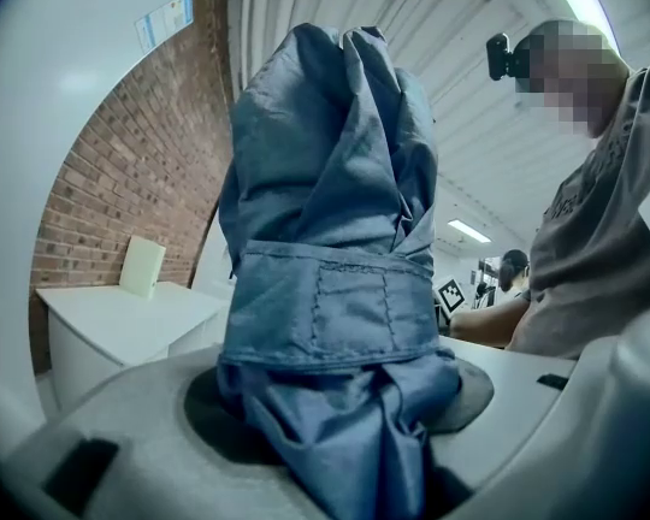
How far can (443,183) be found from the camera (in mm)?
2113

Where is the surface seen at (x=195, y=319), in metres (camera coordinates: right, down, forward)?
(-0.725, 0.347, 0.897)

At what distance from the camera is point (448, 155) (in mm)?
1709

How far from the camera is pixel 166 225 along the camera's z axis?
1169 mm

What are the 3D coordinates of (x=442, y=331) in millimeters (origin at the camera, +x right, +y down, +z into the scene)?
(253, 161, 345)

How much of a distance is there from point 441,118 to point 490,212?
2.180 meters

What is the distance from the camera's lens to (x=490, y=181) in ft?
5.885

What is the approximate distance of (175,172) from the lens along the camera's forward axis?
1032mm

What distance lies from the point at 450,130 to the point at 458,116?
0.199 metres

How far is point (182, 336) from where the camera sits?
26.64 inches

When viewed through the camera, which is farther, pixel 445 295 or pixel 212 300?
pixel 212 300

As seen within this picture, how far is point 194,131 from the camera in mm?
1018

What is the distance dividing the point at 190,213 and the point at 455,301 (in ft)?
6.550

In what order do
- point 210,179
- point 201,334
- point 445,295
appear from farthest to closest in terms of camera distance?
point 210,179 > point 201,334 > point 445,295

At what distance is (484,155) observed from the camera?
4.823 feet

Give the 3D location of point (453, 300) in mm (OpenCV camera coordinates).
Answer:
(281, 94, 350)

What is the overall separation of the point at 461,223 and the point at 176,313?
3592mm

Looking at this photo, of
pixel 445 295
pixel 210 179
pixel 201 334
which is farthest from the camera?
pixel 210 179

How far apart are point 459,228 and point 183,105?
3.821 meters

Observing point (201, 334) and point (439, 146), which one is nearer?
point (201, 334)

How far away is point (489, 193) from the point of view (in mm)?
2019

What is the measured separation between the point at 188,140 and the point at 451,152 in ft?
8.614
